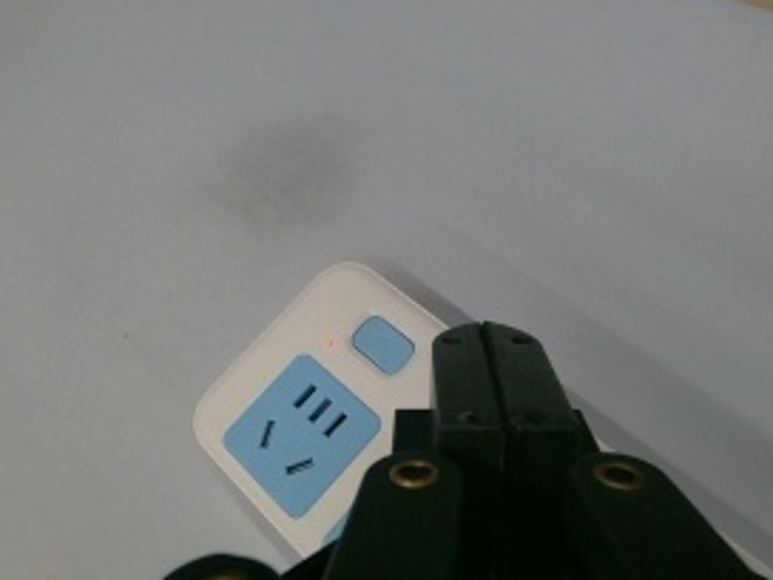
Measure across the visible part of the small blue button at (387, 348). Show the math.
True size ~ 1.7 cm
Endpoints: (362, 326), (405, 364)
Size in pixels = sqrt((405 - 362)**2 + (364 - 326)**2) = 57 px
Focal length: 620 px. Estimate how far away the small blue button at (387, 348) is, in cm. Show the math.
Distance from the camera = focal length * true size / size in pixels = 620 * 1.7 / 57 = 18.5 cm
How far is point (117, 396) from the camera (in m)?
0.218
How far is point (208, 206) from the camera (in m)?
0.244
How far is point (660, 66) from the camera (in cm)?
22.3
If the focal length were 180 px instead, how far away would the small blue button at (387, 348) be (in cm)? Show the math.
Distance from the camera = focal length * true size / size in pixels = 180 * 1.7 / 57 = 5.4 cm
